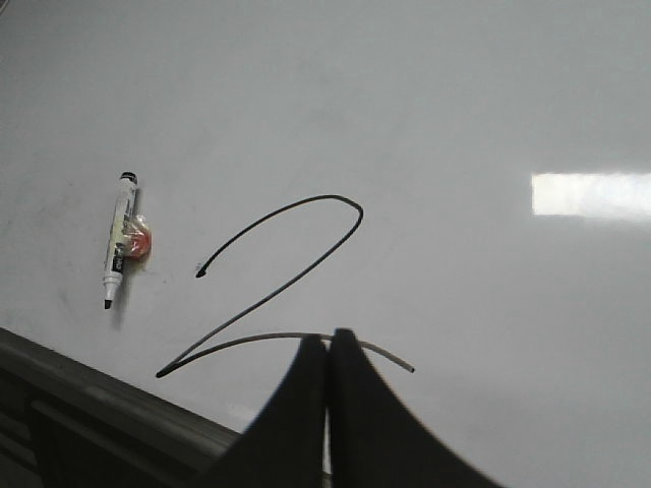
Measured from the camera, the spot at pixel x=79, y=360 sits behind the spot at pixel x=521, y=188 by 109mm.
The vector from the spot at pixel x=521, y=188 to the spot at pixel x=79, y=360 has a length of 366mm.
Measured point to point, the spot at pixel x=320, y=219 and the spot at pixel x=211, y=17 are 306mm apart.
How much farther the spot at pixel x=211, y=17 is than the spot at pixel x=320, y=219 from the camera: 173mm.
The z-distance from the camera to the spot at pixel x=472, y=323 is 286mm.
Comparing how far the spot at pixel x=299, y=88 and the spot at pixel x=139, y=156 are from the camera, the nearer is the spot at pixel x=299, y=88.
